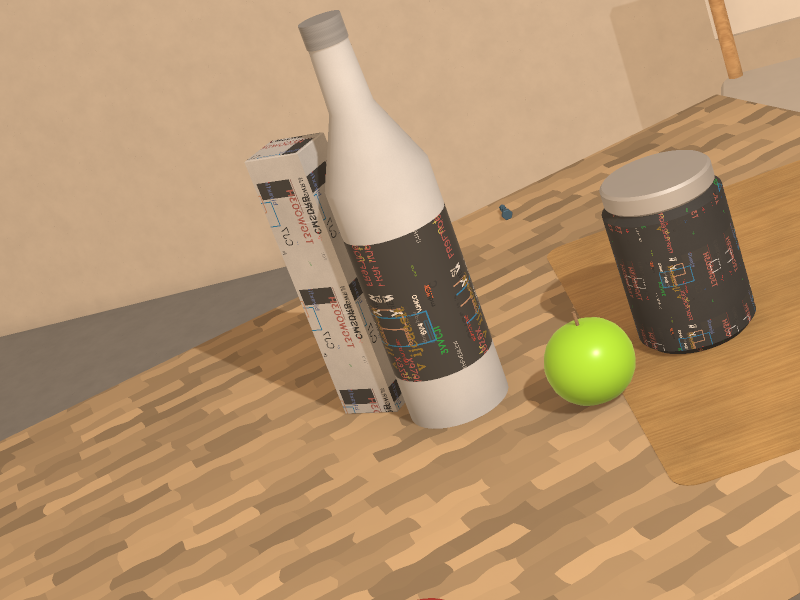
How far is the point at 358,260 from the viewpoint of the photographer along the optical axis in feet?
3.405

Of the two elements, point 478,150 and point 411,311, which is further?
point 478,150

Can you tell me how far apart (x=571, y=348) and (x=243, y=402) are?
34.1 cm

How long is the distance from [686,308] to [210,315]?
10.065 feet

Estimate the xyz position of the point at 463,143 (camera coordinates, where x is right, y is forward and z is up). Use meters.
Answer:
(0.166, 3.899, 0.408)

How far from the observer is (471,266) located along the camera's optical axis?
133.4 centimetres

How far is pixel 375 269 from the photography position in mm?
1031

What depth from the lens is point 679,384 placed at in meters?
1.017

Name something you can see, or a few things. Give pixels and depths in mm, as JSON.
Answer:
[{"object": "box", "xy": [323, 271], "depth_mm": 1088}, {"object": "jar", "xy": [677, 252], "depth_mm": 1013}]

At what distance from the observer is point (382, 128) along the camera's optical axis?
39.72 inches

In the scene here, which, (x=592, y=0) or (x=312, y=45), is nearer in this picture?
(x=312, y=45)

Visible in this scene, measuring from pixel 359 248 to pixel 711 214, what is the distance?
0.789ft

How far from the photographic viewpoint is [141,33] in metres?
3.932

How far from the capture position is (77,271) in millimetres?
4299

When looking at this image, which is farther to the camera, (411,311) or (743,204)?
(743,204)

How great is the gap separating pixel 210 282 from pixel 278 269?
0.700 ft

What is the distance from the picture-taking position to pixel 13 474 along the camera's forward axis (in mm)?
1262

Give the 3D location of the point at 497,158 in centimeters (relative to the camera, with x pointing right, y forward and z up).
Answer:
(25.4, 390.0, 36.9)
